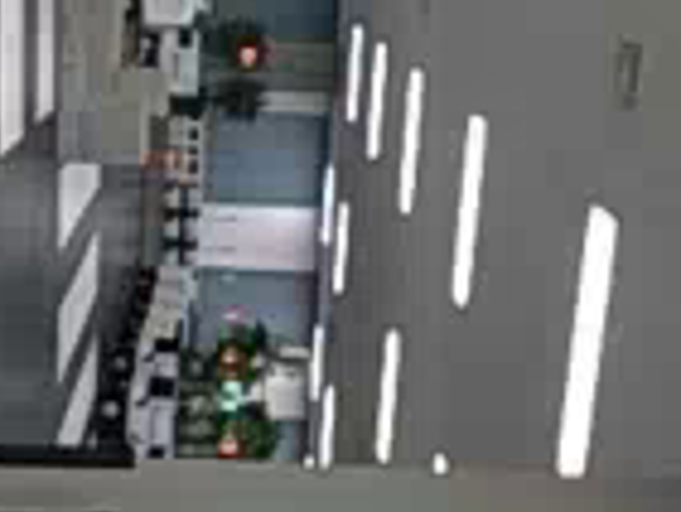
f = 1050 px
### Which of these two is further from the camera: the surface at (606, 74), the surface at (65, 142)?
surface at (65, 142)

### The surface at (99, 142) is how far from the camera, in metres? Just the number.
6.69

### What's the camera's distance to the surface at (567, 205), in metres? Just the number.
4.96

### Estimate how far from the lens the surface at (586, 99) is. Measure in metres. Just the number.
4.76

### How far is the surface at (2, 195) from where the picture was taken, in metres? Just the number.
5.10

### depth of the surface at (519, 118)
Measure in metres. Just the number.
5.82

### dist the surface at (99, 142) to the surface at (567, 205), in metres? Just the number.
3.18

